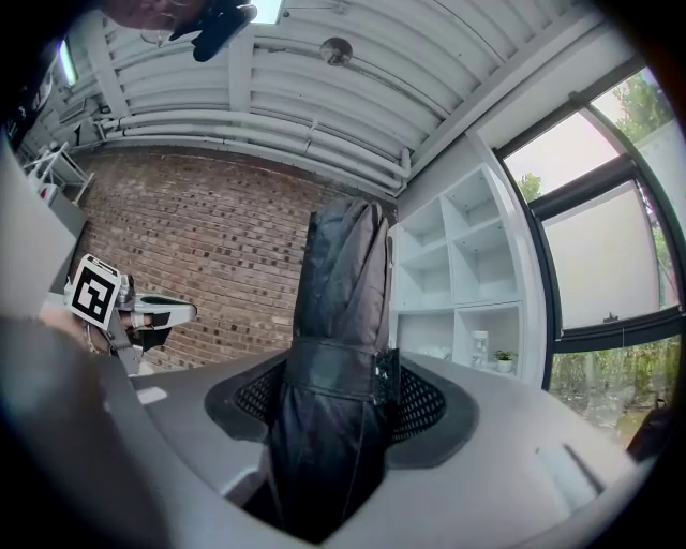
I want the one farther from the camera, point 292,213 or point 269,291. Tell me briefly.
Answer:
Point 292,213 is the farther one.
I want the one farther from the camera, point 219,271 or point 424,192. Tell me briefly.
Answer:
Point 424,192 is the farther one.
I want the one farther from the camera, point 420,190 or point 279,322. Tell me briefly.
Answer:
Point 420,190 is the farther one.
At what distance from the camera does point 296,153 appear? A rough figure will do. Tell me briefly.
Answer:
Roughly 4 ft from the viewpoint.
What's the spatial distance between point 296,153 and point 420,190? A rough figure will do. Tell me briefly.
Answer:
approx 4 ft
